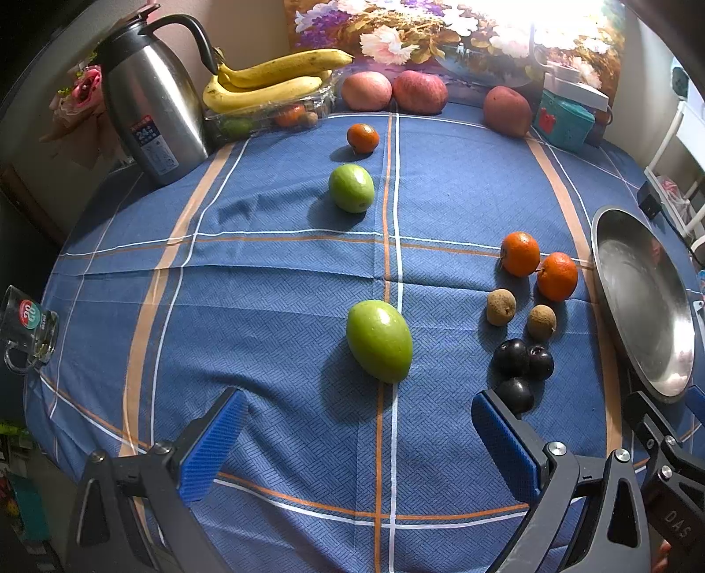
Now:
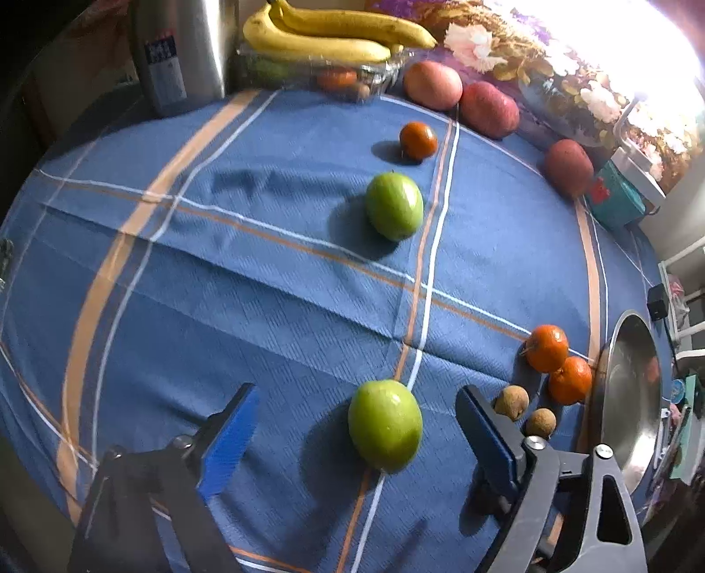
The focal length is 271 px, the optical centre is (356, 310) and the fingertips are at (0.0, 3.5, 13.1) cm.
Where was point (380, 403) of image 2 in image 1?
[368, 319]
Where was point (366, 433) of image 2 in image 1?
[363, 348]
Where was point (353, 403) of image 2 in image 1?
[348, 327]
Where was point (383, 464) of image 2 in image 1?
[388, 375]
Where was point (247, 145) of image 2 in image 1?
[237, 184]
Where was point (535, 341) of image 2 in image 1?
[504, 249]
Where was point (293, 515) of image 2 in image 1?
[323, 448]
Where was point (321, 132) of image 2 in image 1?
[289, 158]
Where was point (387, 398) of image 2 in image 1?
[372, 313]
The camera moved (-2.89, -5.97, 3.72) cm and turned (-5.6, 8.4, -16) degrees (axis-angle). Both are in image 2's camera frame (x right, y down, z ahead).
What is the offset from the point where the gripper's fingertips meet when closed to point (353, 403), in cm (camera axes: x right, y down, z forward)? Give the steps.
Match in image 1: (348, 327)
Lens distortion: small
Without the rotation = (348, 327) rotated by (5.6, -8.4, 16) degrees = (308, 292)
Shift in y = 292 − 403 = -111 px
Pixels from centre = 292 − 310 = -18 px
Depth = (focal length × move down − pixels from centre × move ahead) ÷ shift = (271 × (-5.97) − (-18) × 3.72) ÷ (-111) = (-1617.87 − (-66.96)) ÷ (-111) = -1550.91 ÷ (-111) = 14.0 cm
Right of the camera ≈ -0.2 cm
Down from the camera ≈ 5.0 cm
From the fingertips = (right, down, depth) − fingertips = (-0.2, 5.0, 14.0) − (0.0, 3.5, 13.1) = (-0.2, 1.5, 0.9) cm
Between the fingers? maybe
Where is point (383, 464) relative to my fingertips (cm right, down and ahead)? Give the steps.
Match in image 1: (388, 375)
Lens distortion: too large to triangulate
Depth ≈ 12.2 cm
Right of the camera ≈ 1.4 cm
Down from the camera ≈ 7.9 cm
From the fingertips = (right, down, depth) − fingertips = (1.4, 7.9, 12.2) − (0.0, 3.5, 13.1) = (1.4, 4.4, -0.9) cm
Between the fingers? no
